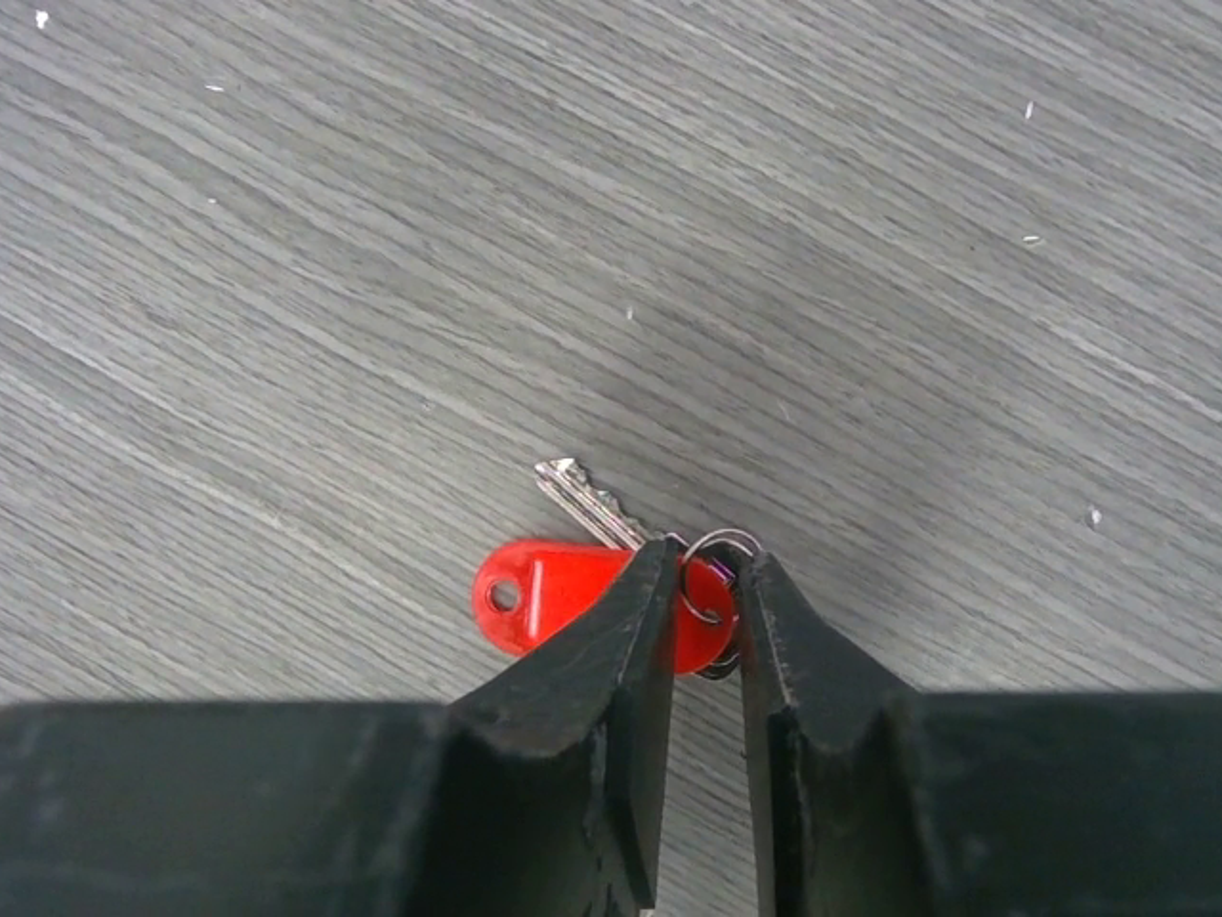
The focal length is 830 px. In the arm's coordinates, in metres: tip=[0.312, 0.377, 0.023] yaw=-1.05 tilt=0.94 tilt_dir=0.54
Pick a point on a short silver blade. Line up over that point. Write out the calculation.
Short silver blade: at (587, 497)
Spot straight below the gripper: (705, 567)
Gap right in the picture ≈ -0.023 m
Gap up in the picture ≈ 0.013 m
Picture right, in the arm's axes = (cos(yaw), sin(yaw)) = (cos(-1.05), sin(-1.05)) = (0.498, -0.867)
Picture up, in the arm's axes = (-sin(yaw), cos(yaw)) = (0.867, 0.498)
Move = gap right * picture right + gap up * picture up = -0.023 * (0.498, -0.867) + 0.013 * (0.867, 0.498) = (0.000, 0.026) m
Target = tip + move = (0.312, 0.377) + (0.000, 0.026) = (0.312, 0.403) m
Length of the move = sqrt(0.000^2 + 0.026^2) = 0.026 m
Lined up before the move (within 0.02 m)? 0.026 >= 0.02, so no
